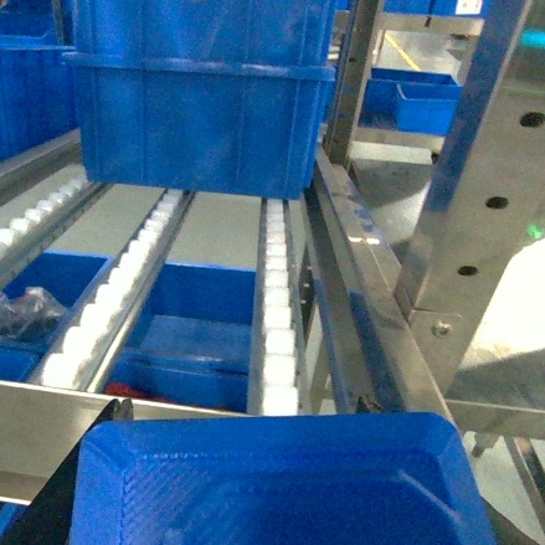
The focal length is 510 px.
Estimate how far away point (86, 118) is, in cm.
68.6
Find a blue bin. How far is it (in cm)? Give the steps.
Pixel: (342, 505)
Endpoints: (75, 504), (482, 504)
Apparent size = 482 - 75 = 407 px
Real size ~ 5.0 cm
Distance from the camera = focal length * real size / apparent size = 510 * 5.0 / 407 = 6.3 cm
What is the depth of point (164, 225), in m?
0.60
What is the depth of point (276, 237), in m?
0.58
